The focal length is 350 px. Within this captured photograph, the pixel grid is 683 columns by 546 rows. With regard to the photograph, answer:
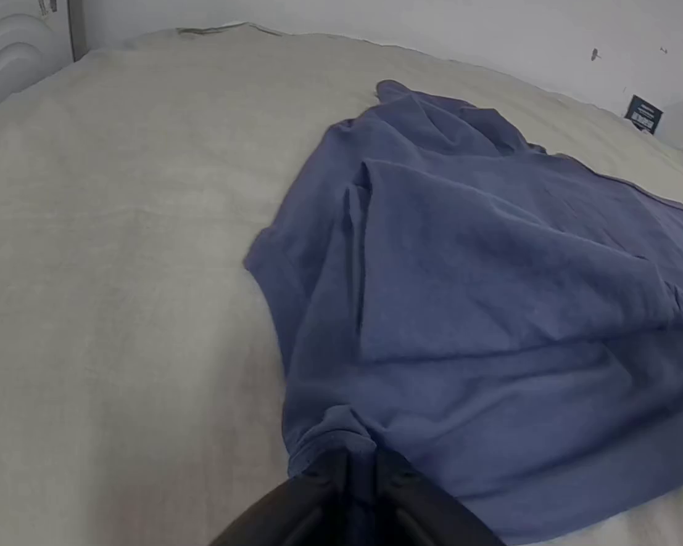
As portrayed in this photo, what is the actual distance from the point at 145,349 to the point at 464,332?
5.39 inches

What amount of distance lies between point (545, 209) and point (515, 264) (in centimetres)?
12.8

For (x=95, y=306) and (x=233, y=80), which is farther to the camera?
(x=233, y=80)

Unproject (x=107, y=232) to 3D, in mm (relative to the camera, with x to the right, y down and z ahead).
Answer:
(-138, -27, 178)

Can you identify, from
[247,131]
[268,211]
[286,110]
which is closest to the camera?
[268,211]

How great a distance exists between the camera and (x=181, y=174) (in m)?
0.222

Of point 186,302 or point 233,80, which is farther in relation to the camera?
point 233,80

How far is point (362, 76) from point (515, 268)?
0.400 m

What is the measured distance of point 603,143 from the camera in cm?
46.5

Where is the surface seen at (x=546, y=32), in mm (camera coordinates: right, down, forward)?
(578, -730, 756)

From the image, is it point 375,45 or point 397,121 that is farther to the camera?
point 375,45

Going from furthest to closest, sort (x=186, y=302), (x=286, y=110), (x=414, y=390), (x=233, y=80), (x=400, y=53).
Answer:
(x=400, y=53)
(x=233, y=80)
(x=286, y=110)
(x=186, y=302)
(x=414, y=390)

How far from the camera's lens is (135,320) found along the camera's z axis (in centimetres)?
14.1

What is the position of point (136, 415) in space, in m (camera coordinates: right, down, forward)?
(-0.080, 0.053, 0.113)

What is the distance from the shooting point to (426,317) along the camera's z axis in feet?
0.470

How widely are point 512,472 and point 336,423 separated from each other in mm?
74

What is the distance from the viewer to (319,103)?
33.4 centimetres

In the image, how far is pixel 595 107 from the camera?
80.1cm

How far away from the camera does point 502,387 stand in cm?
13.1

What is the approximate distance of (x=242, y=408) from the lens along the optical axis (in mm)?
121

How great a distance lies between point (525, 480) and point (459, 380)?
0.167 ft

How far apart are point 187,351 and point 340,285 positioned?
7.2cm

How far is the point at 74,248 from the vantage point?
0.167 meters
